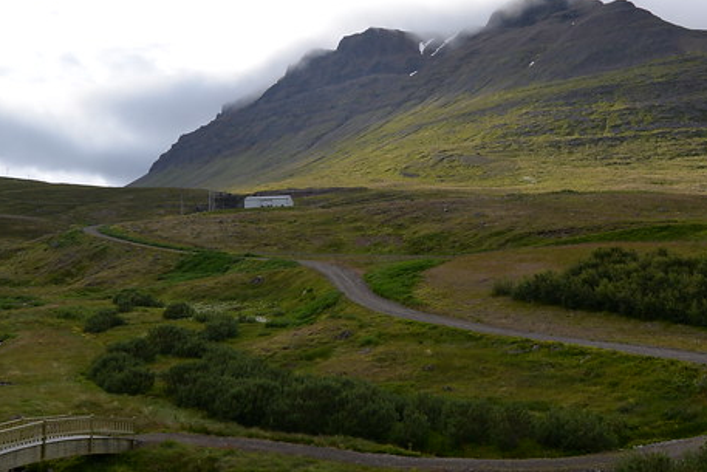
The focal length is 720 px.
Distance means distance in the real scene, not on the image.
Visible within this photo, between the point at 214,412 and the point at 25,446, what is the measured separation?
37.3 ft

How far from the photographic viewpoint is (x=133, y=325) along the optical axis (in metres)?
72.2

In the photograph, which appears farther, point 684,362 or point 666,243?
point 666,243

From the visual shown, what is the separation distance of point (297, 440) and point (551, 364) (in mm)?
16503

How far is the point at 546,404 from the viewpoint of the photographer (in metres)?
39.4

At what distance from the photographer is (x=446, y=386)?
4469 centimetres

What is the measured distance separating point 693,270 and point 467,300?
19.0 meters

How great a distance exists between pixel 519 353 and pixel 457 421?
36.9 feet

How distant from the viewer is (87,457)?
36.4 m

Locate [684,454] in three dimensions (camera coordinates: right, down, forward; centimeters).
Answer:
(1364, 886, 2905)

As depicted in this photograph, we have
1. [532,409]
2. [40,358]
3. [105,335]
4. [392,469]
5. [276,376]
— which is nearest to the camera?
[392,469]

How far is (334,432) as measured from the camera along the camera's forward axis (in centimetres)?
3916

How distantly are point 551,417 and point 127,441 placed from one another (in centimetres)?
2012

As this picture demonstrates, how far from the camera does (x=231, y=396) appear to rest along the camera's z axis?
44355 mm

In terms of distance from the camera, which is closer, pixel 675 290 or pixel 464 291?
pixel 675 290

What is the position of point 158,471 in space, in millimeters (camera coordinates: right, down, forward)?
(-8054, 9957, 34316)

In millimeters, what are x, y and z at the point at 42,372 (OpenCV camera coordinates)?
(-20651, 8921, 54511)

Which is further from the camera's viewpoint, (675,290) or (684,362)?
(675,290)

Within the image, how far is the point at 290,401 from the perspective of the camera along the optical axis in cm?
4191

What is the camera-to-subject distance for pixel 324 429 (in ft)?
130

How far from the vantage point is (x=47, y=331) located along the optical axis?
232ft

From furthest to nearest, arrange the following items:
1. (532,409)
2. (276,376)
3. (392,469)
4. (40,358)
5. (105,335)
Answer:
(105,335) > (40,358) > (276,376) > (532,409) > (392,469)

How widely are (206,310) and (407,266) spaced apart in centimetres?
2108
